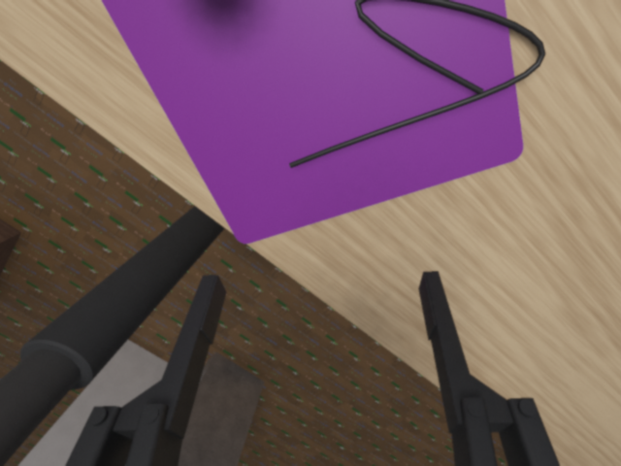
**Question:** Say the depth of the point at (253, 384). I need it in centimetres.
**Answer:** Close to 179.9 centimetres.

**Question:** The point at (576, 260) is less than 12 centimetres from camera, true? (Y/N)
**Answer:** N

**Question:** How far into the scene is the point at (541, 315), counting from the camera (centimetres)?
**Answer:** I'd estimate 34.3 centimetres.

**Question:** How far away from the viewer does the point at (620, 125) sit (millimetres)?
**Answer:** Roughly 249 millimetres from the viewpoint.

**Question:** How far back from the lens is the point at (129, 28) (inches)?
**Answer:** Its depth is about 11.1 inches.

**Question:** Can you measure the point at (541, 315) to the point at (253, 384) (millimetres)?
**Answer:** Close to 1710 millimetres.

